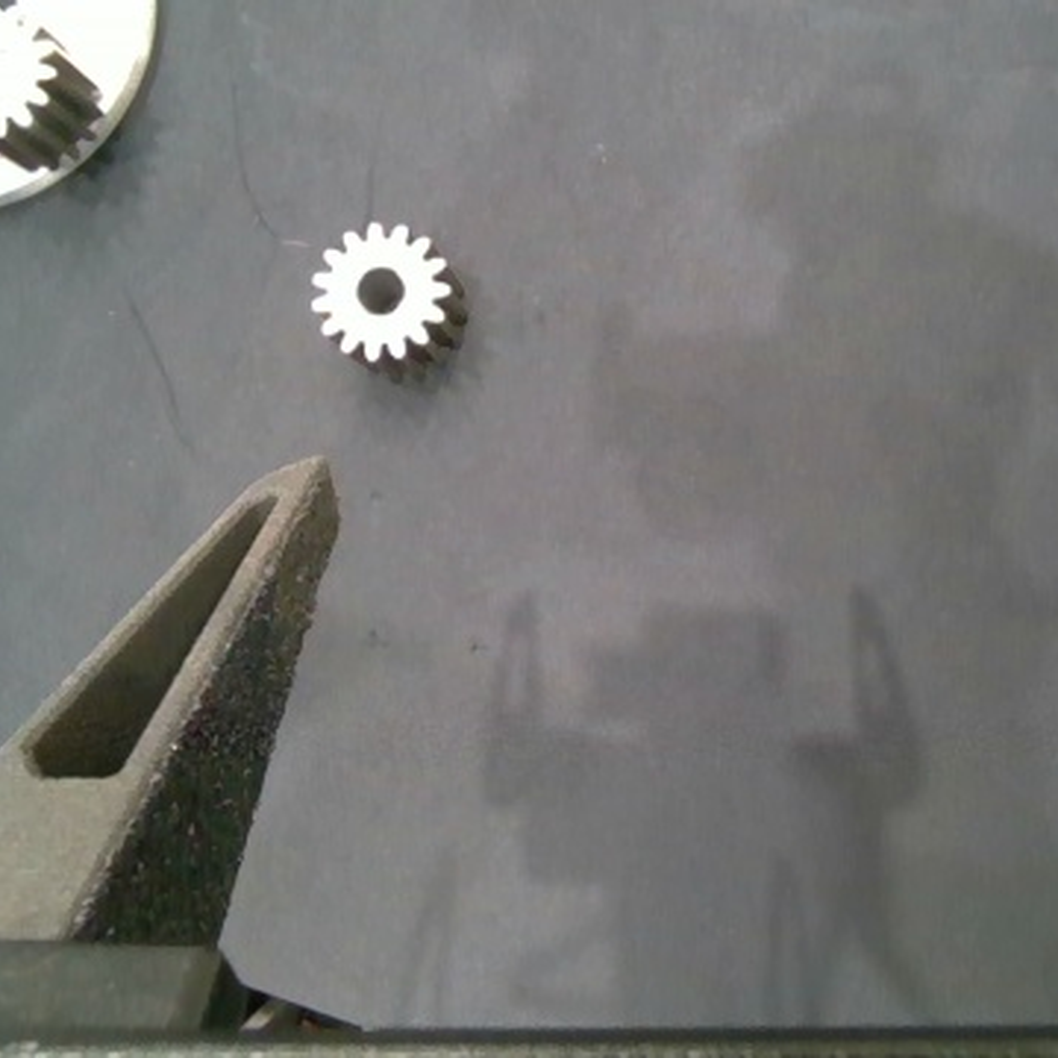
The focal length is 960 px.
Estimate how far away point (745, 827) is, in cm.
29.0
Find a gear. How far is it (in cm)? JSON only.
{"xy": [389, 307], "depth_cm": 29.6}
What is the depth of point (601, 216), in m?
0.308
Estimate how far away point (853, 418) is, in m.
0.297
